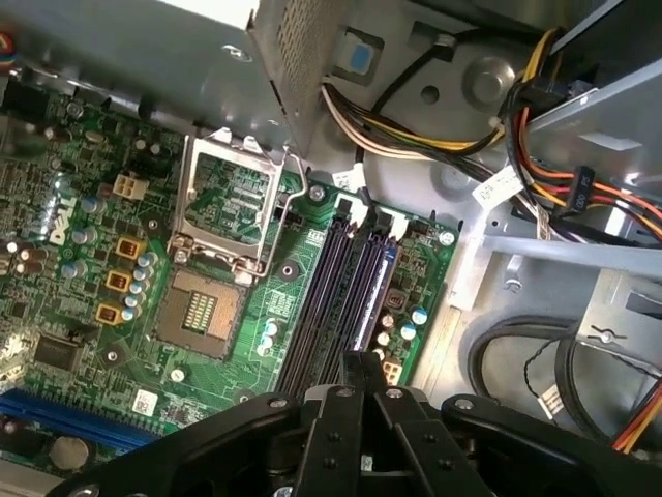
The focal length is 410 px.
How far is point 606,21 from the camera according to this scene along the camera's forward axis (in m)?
0.140

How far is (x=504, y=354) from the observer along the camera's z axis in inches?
9.39

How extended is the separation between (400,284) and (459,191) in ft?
0.202

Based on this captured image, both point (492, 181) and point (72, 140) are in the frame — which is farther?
point (72, 140)

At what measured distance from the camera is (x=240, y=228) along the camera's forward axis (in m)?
0.215

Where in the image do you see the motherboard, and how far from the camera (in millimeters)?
(83,208), 204 millimeters

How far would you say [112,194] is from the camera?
0.212 meters

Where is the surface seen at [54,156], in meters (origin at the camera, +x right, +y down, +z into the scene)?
(-0.145, -0.050, 0.211)

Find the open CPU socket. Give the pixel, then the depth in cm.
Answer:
(234, 212), 21.5 cm

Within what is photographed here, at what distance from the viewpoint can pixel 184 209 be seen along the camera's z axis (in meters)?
0.203

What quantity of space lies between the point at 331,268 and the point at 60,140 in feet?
0.510

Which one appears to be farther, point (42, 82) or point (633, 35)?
point (42, 82)

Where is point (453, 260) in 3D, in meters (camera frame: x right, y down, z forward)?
(0.068, 0.004, 0.227)

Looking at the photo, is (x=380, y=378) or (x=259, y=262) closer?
(x=380, y=378)

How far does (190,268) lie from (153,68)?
11.3 cm

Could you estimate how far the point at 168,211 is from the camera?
214mm

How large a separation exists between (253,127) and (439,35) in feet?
0.399

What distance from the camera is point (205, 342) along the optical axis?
0.715 ft

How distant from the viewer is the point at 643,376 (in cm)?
23.9
